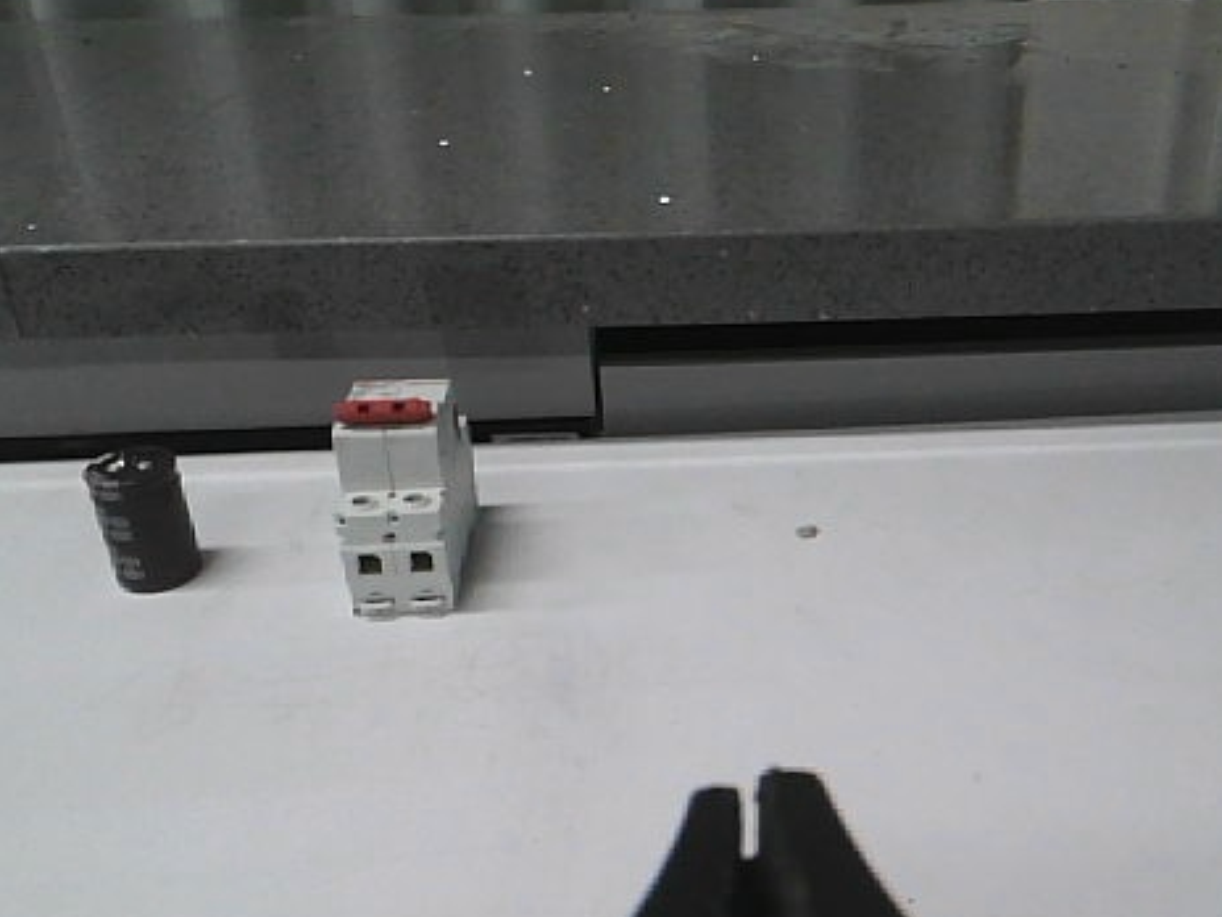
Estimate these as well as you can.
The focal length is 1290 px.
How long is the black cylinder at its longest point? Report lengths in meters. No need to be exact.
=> 0.05
